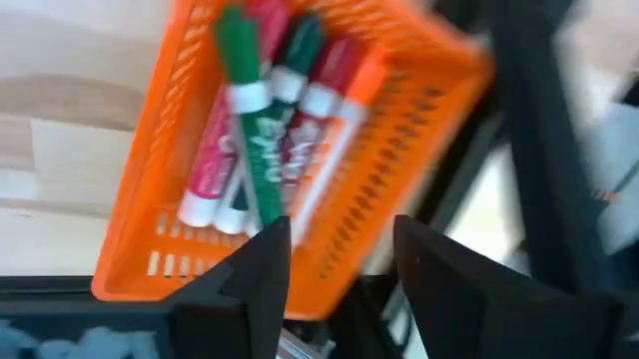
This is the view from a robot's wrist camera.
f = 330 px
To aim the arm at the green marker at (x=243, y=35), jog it 1.5 inches left and 2.5 inches up.
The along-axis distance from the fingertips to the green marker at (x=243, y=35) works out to 1.3 inches.
